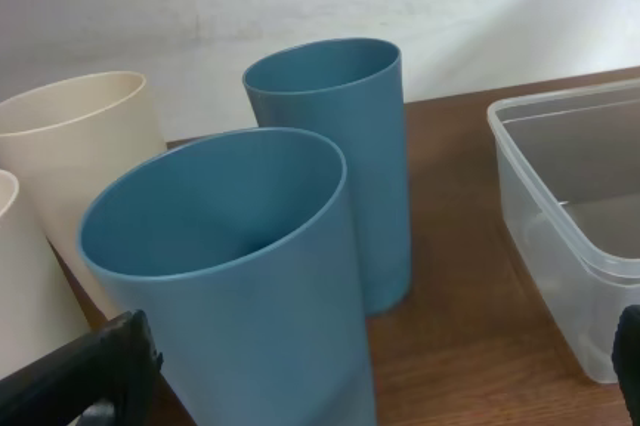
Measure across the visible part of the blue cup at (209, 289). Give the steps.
True size ≈ 8.1 cm
Edge pixels: (116, 301), (357, 272)
Size in the image = sqrt((357 - 116)^2 + (301 - 272)^2) = 243 px
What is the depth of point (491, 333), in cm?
30.2
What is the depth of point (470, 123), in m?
0.557
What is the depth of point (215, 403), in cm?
17.1
